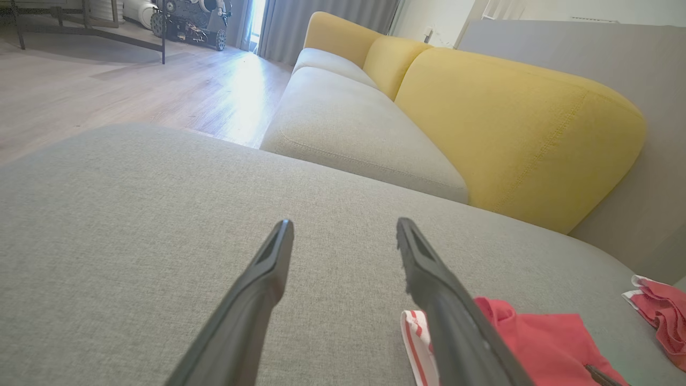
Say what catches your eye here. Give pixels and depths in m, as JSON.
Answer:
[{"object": "beige seat", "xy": [353, 124], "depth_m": 0.722}]

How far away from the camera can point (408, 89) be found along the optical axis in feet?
4.562

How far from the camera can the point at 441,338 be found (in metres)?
0.067

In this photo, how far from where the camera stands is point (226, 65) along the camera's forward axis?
91.60 inches

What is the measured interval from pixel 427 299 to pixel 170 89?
1830mm

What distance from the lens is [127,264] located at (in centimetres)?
19.1

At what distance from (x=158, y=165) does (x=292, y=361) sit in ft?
0.878

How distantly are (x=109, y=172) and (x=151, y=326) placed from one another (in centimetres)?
19.7

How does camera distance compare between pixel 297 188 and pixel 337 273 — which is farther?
pixel 297 188

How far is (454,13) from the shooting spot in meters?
1.738

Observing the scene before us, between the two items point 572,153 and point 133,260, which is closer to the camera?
point 133,260

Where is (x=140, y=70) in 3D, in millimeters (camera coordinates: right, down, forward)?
(-1228, -817, 1539)

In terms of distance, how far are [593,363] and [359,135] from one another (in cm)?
58.1

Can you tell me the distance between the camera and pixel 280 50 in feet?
10.559

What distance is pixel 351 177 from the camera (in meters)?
0.446

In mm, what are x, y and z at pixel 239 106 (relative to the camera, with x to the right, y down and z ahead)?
(-632, -601, 1600)

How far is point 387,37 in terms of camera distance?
2.163m

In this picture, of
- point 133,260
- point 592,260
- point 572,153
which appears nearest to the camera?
point 133,260
